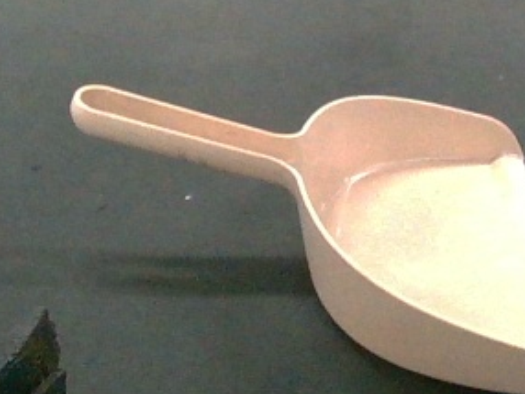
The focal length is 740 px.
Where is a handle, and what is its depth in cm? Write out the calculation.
Location: (112, 116)
Edges: (73, 104), (291, 161)
Size in the image = sqrt((291 - 73)**2 + (161 - 104)**2) = 225 px
True size ~ 12.2 cm
Depth = focal length * true size / size in the image = 740 * 12.2 / 225 = 40.1 cm
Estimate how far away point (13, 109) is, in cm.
58.4
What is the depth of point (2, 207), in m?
0.469
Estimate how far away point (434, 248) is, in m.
0.444
